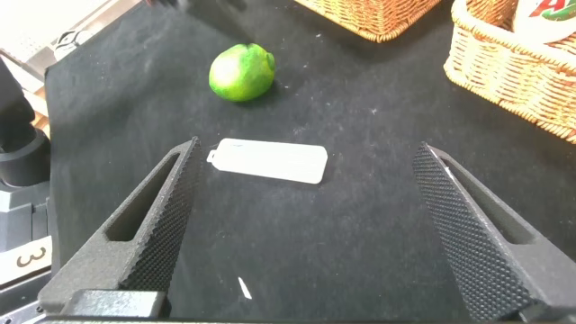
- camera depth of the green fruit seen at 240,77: 33 cm
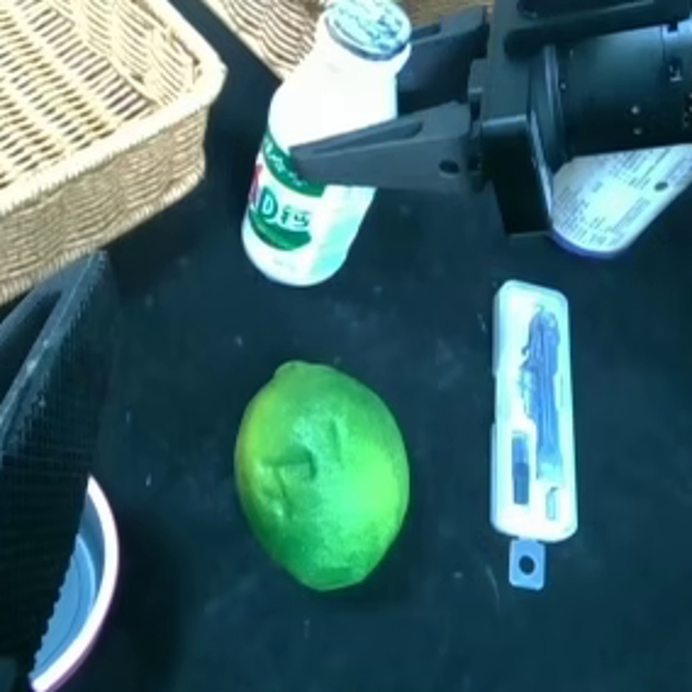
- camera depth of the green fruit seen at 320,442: 28 cm
